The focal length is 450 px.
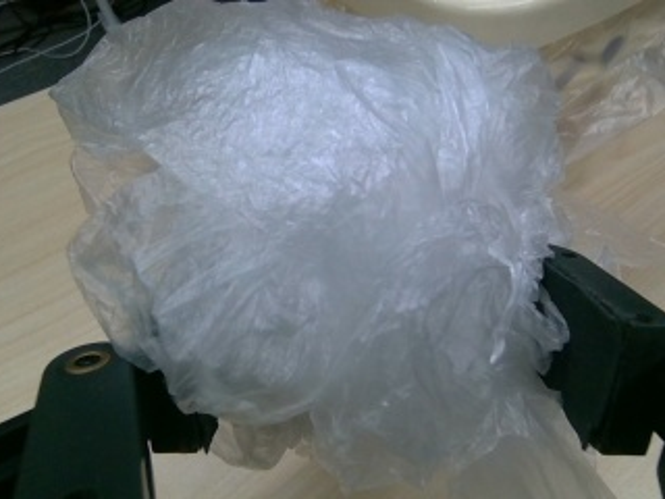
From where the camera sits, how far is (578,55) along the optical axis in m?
0.175

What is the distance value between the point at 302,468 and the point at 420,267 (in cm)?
16.1

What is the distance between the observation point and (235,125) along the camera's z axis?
0.073 metres

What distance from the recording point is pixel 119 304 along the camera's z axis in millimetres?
71

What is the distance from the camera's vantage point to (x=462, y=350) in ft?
0.238

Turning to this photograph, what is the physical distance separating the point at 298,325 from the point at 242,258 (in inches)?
0.52

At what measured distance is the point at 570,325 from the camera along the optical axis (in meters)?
0.078

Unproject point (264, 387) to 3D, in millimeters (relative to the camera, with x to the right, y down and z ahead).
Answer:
(-10, 21, 67)

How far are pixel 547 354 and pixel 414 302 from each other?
0.032 meters

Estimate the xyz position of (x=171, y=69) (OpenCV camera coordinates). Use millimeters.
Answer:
(-27, -31, 77)

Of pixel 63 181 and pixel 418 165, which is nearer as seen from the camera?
pixel 418 165

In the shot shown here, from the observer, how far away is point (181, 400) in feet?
0.224

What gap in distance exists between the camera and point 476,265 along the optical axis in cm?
7.3

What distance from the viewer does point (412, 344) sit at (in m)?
0.070

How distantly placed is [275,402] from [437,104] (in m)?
0.057

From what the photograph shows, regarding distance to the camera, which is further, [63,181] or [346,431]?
[63,181]

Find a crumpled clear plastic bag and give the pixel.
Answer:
(321, 258)
